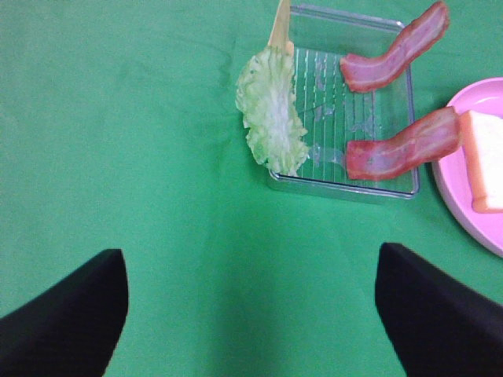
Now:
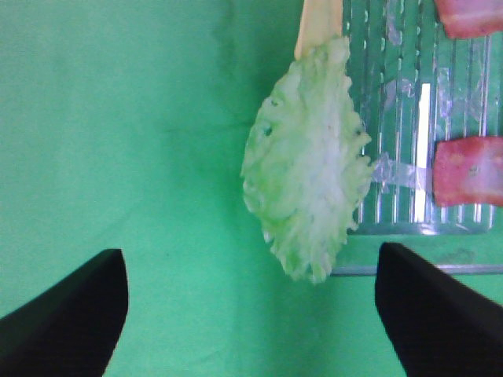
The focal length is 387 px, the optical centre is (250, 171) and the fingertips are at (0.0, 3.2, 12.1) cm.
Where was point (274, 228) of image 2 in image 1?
[250, 124]
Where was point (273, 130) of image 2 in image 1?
[254, 73]
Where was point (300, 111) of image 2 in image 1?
[268, 75]
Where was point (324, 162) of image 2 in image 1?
[279, 111]
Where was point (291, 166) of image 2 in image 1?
[261, 99]
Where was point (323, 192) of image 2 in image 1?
[277, 127]
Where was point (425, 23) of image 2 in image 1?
[337, 83]
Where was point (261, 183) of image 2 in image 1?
[245, 94]
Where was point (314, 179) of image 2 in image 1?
[273, 116]
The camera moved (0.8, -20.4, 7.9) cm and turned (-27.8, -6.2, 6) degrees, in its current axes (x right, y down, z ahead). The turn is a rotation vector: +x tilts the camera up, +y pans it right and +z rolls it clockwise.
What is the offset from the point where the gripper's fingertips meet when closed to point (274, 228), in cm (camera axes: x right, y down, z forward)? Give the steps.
Same point in image 1: (250, 124)
Lens distortion: small
Without the rotation = (250, 124) rotated by (27.8, 6.2, -6) degrees = (280, -100)
Parallax in y = -100 - 228 = -328 px
Pixels from centre = -100 - 171 = -271 px
Depth = (focal length * move down - pixels from centre * move ahead) / parallax = (387 * (-20.4) - (-271) * 7.9) / (-328) = (-7894.8 - (-2140.9)) / (-328) = -5753.9 / (-328) = 17.5 cm
Right of the camera = (x - centre x) * depth / focal length = (274 - 250) * 17.5 / 387 = 1.1 cm
Down from the camera = (y - centre y) * depth / focal length = (228 - 171) * 17.5 / 387 = 2.6 cm
From the fingertips = (right, down, depth) - fingertips = (1.1, 2.6, 17.5) - (0.0, 3.2, 12.1) = (1.1, -0.6, 5.4) cm
If I closed now, would that point be between the fingertips? no
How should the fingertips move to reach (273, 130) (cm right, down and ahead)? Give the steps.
Same point in image 1: (254, 73)
Lens distortion: small
Without the rotation = (254, 73) rotated by (27.8, 6.2, -6) degrees = (279, -182)
Parallax in y = -182 - 130 = -312 px
Pixels from centre = -182 - 171 = -353 px
Depth = (focal length * move down - pixels from centre * move ahead) / parallax = (387 * (-20.4) - (-353) * 7.9) / (-312) = (-7894.8 - (-2788.7)) / (-312) = -5106.1 / (-312) = 16.4 cm
Right of the camera = (x - centre x) * depth / focal length = (273 - 250) * 16.4 / 387 = 1.0 cm
Down from the camera = (y - centre y) * depth / focal length = (130 - 171) * 16.4 / 387 = -1.7 cm
From the fingertips = (right, down, depth) - fingertips = (1.0, -1.7, 16.4) - (0.0, 3.2, 12.1) = (1.0, -4.9, 4.3) cm
If I closed now, would that point be between the fingertips? no
